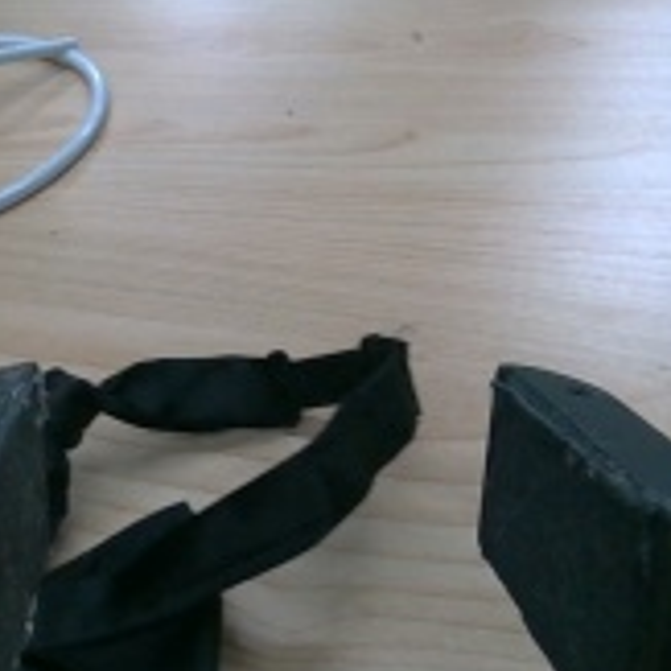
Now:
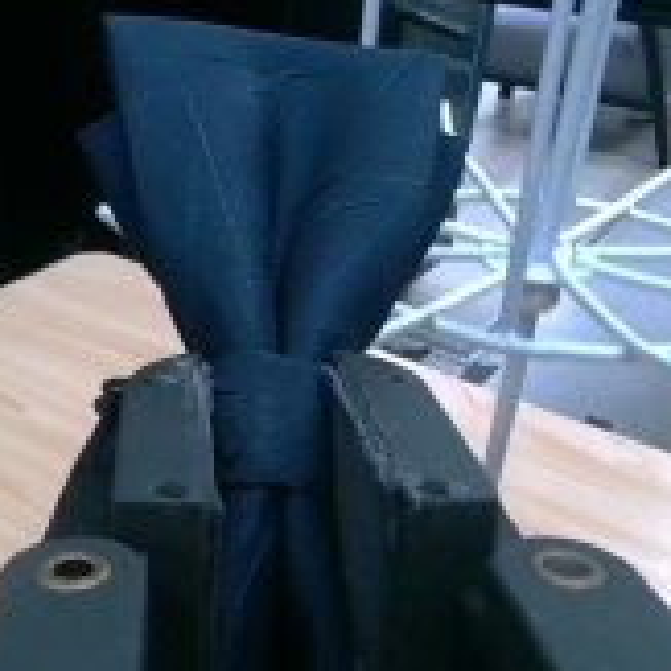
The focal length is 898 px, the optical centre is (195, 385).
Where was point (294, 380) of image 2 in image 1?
moved
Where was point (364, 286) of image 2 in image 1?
moved
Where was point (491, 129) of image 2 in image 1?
out of view
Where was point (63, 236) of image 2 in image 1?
out of view
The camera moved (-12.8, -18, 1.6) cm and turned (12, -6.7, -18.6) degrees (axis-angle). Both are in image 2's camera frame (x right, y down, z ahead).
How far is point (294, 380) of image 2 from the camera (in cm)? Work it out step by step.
Match in image 1: it moved, so can't triangulate
Depth by eye ≈ 10.0 cm
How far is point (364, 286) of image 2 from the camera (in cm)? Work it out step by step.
Match in image 1: it moved, so can't triangulate
Depth by eye ≈ 11.0 cm
